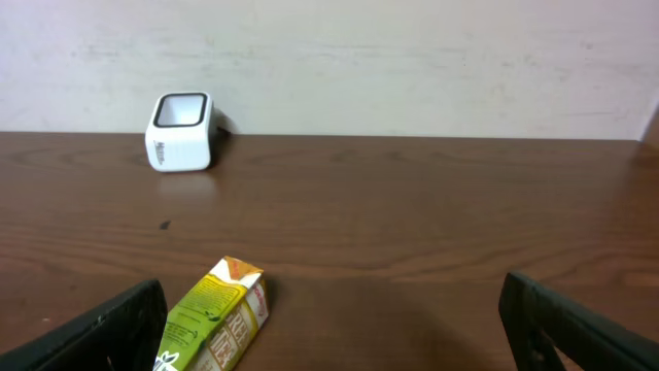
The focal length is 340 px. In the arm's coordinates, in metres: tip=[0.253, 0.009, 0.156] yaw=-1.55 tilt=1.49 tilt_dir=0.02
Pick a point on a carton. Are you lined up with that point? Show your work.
Carton: at (216, 318)
Going straight down, the gripper lands: below the picture
Offset right in the picture ≈ -0.071 m
Offset up in the picture ≈ 0.077 m
Picture right, in the arm's axes = (cos(yaw), sin(yaw)) = (cos(-1.55), sin(-1.55)) = (0.021, -1.000)
Picture up, in the arm's axes = (-sin(yaw), cos(yaw)) = (1.000, 0.021)
Move = offset right · picture right + offset up · picture up = -0.071 · (0.021, -1.000) + 0.077 · (1.000, 0.021) = (0.076, 0.073) m
Target = tip + move = (0.253, 0.009) + (0.076, 0.073) = (0.329, 0.082) m
Length of the move = √(0.076² + 0.073²) = 0.105 m
Lined up (within 0.02 m)? 0.105 ≥ 0.02, so no
